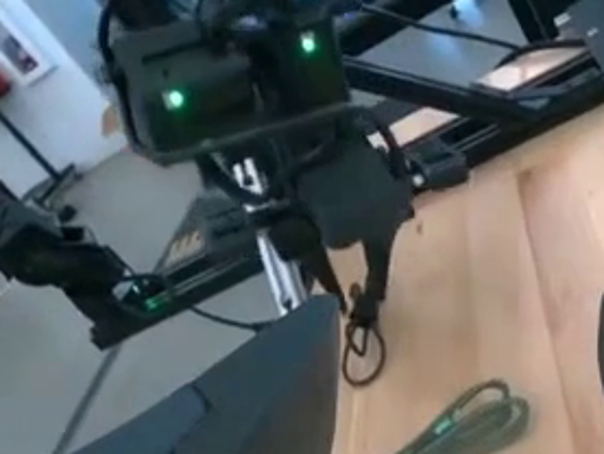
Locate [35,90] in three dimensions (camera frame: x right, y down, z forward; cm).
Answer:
(-191.9, -100.8, 549.4)

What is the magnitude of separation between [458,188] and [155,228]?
10.861 ft

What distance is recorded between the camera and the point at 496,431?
1.204 feet

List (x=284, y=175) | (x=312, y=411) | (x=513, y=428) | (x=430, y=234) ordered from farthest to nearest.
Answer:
(x=430, y=234) > (x=284, y=175) > (x=513, y=428) > (x=312, y=411)

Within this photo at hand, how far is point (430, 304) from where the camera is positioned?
1.636ft

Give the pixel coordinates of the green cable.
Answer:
(426,444)

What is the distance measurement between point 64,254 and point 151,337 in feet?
7.25

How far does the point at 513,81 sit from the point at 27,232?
49.2 centimetres

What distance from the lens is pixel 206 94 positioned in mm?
404

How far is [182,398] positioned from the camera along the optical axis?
0.241ft

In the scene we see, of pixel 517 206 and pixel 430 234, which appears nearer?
pixel 517 206

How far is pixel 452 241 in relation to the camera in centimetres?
54.5

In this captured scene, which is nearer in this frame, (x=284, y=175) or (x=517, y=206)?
(x=284, y=175)

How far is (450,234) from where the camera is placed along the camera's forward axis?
0.55 m

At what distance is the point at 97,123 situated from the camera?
5.63 metres

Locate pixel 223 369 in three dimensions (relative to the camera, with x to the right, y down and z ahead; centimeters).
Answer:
(-0.8, 1.5, 7.9)

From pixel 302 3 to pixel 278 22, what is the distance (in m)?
0.02

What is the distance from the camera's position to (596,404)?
345mm
